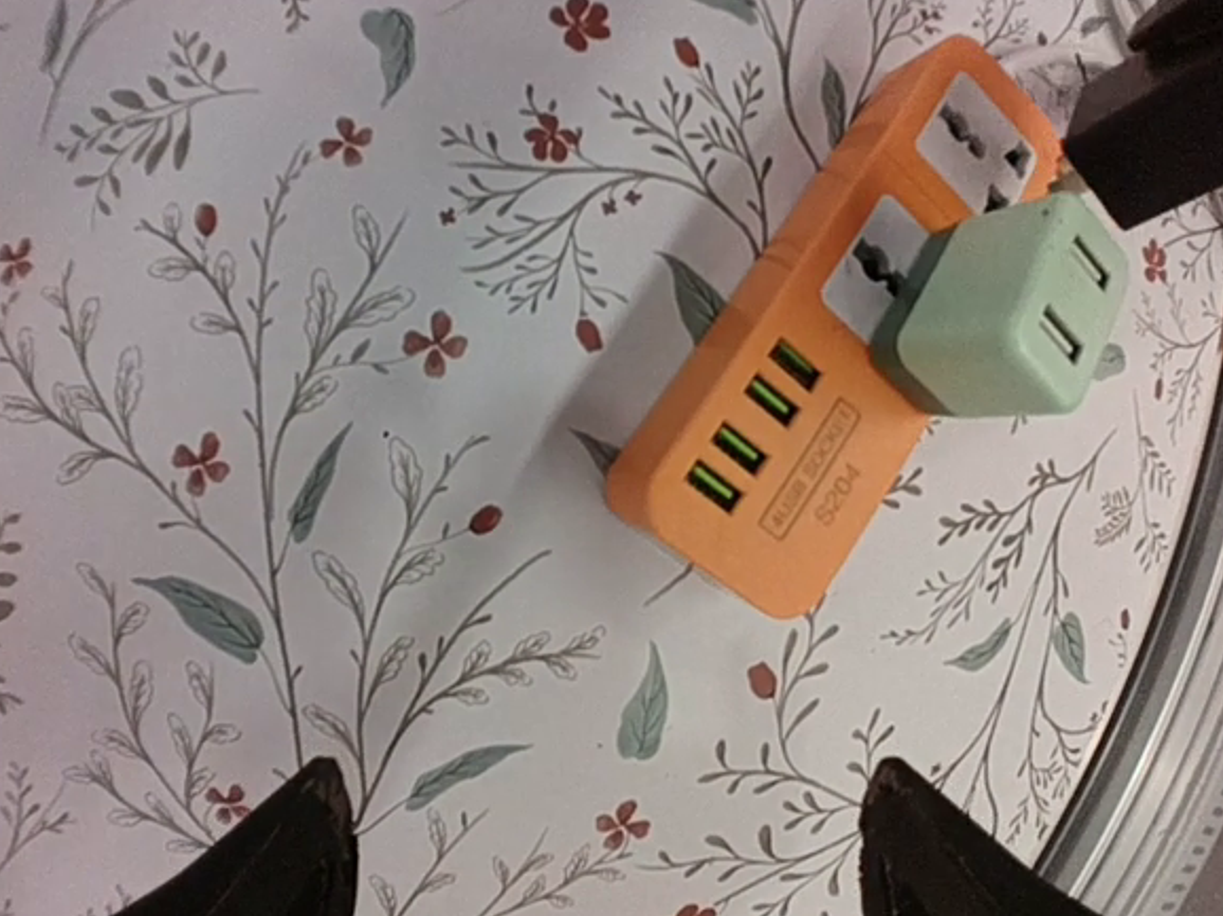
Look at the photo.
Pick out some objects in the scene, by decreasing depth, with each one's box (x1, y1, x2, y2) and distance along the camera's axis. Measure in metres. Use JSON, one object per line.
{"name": "orange power strip", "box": [607, 36, 1062, 618], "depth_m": 0.147}
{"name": "light green charger cube", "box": [872, 193, 1128, 417], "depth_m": 0.110}

